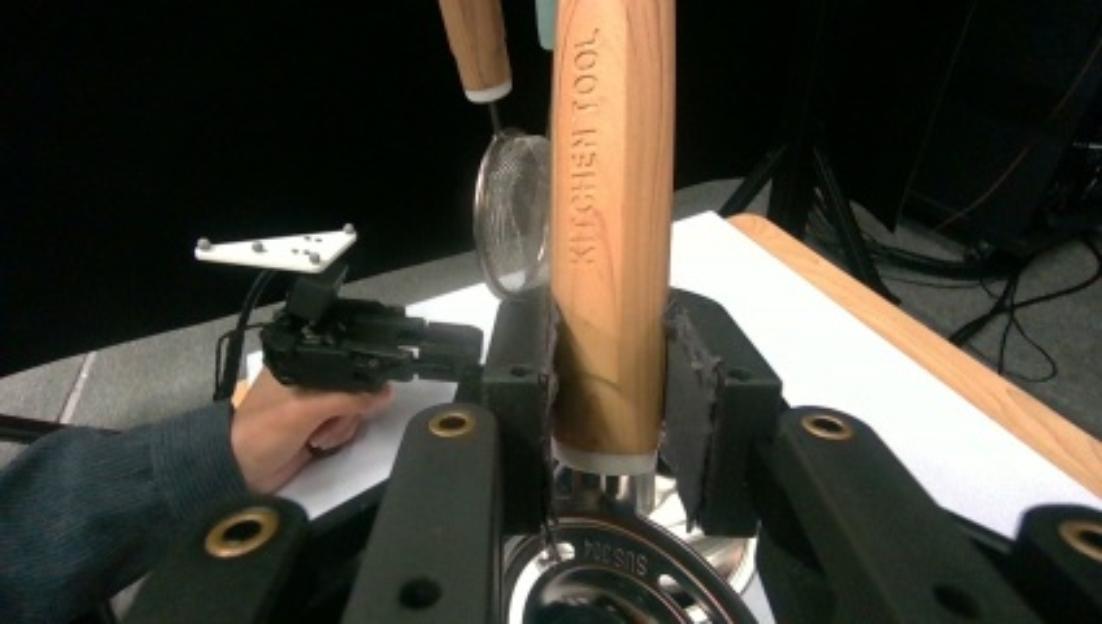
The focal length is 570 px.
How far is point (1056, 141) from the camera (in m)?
1.216
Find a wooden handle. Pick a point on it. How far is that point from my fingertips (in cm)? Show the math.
Where the fingertips would meet: pixel (594, 344), depth: about 11.2 cm
Wooden handle: pixel (614, 32), depth: about 9.4 cm
Forward = object depth - fingertip depth = 9.4 - 11.2 = -1.8 cm
Right of the fingertips: about 0.2 cm
Down from the fingertips: about -5.3 cm
Distance = sqrt(forward^2 + right^2 + down^2) = sqrt((-1.8)^2 + 0.2^2 + (-5.3)^2) = 5.6 cm
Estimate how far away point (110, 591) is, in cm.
35.9
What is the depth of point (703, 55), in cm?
145.5
